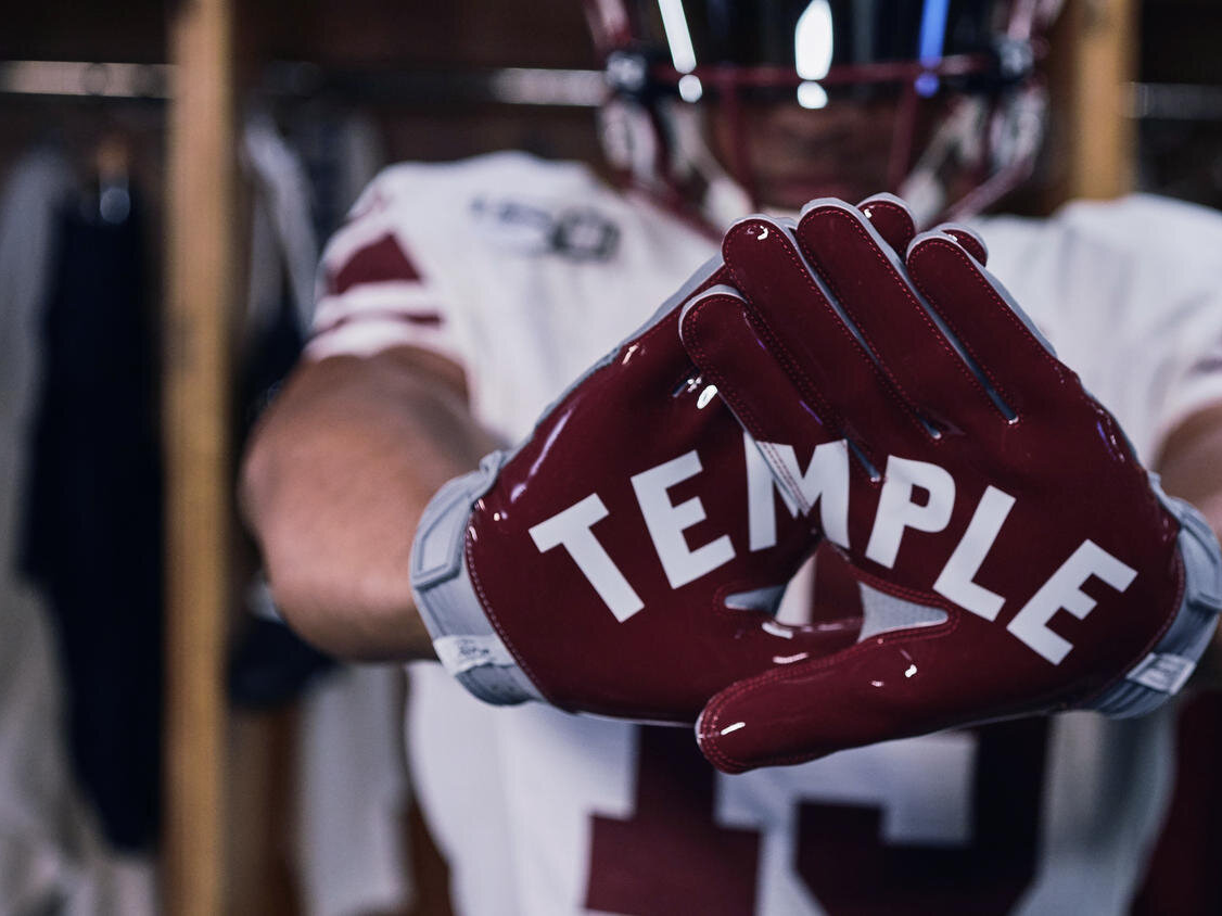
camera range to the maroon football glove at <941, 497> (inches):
26.1
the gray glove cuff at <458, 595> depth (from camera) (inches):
27.1
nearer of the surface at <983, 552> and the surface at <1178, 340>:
surface at <983, 552>
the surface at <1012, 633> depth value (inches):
26.1
